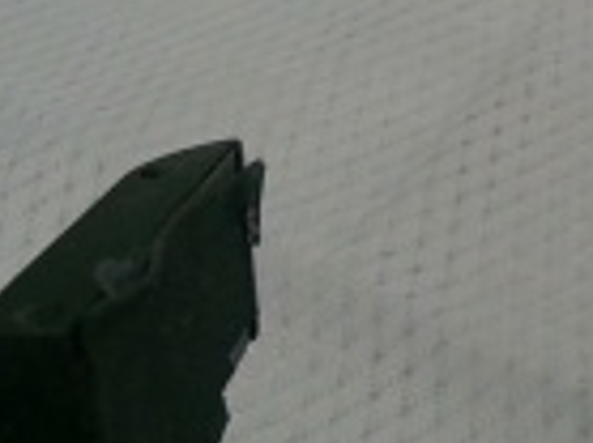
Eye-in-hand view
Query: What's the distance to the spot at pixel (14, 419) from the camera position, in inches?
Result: 2.9 in
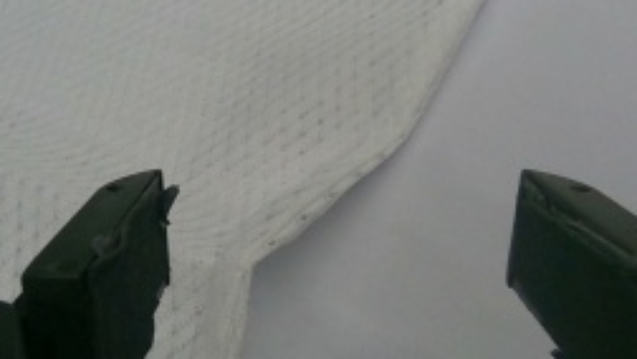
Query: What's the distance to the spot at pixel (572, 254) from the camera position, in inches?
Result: 3.3 in
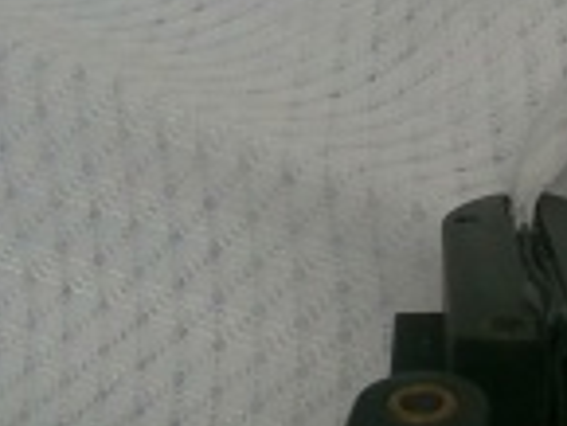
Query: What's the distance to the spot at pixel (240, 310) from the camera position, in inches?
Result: 4.9 in
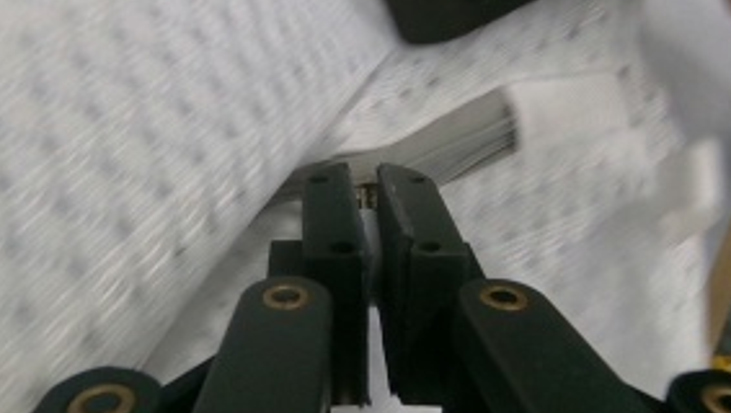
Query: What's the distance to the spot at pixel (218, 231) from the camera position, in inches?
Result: 4.2 in
